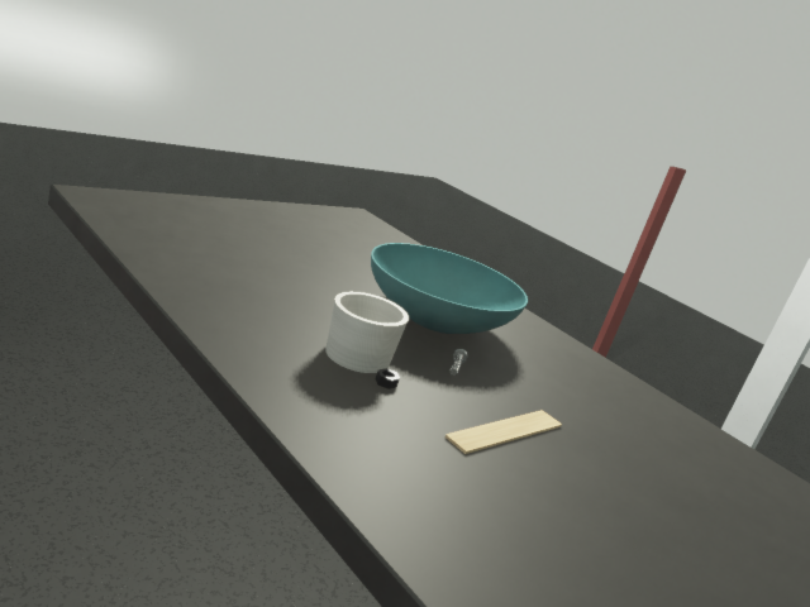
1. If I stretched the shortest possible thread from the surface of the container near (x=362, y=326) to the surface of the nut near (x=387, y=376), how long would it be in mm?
8 mm
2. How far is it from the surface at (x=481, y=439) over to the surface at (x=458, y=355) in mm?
147 mm
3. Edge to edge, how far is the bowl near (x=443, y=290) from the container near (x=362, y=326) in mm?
46 mm
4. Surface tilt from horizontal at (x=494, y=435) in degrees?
1°
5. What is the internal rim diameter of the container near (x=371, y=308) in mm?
64 mm
